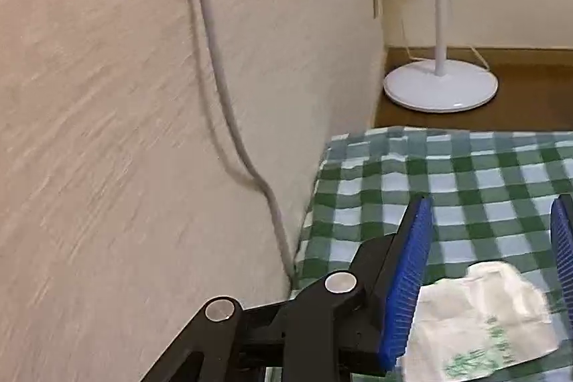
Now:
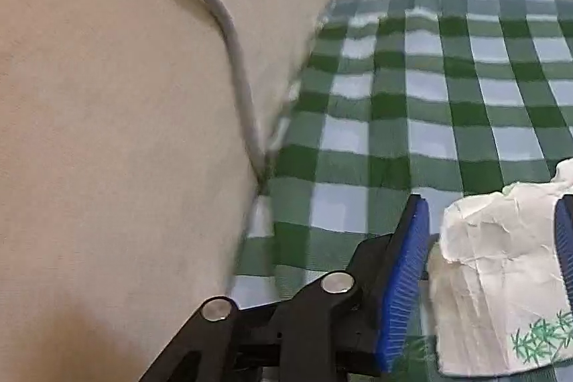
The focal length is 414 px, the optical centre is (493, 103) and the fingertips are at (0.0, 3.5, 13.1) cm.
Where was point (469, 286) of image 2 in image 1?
[418, 336]
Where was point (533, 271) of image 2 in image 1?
[453, 327]
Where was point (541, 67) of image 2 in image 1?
[480, 193]
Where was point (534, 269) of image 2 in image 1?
[454, 326]
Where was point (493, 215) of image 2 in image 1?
[429, 296]
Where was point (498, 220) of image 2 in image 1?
[432, 299]
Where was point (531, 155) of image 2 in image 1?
[467, 258]
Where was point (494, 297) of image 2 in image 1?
[431, 342]
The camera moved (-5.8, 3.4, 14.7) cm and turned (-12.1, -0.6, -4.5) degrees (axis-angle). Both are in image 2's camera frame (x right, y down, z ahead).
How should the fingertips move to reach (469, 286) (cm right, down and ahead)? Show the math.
In image 1: (418, 336)
Lens distortion: too large to triangulate
Depth by eye ≈ 17.2 cm
Right of the camera ≈ -1.1 cm
Down from the camera ≈ 8.2 cm
From the fingertips = (right, down, depth) − fingertips = (-1.1, 8.2, 17.2) − (0.0, 3.5, 13.1) = (-1.1, 4.7, 4.1) cm
Between the fingers? no
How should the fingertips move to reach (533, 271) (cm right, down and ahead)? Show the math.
In image 1: (453, 327)
Lens distortion: too large to triangulate
Depth by eye ≈ 17.5 cm
Right of the camera ≈ 1.8 cm
Down from the camera ≈ 7.6 cm
From the fingertips = (right, down, depth) − fingertips = (1.8, 7.6, 17.5) − (0.0, 3.5, 13.1) = (1.8, 4.1, 4.4) cm
Between the fingers? no
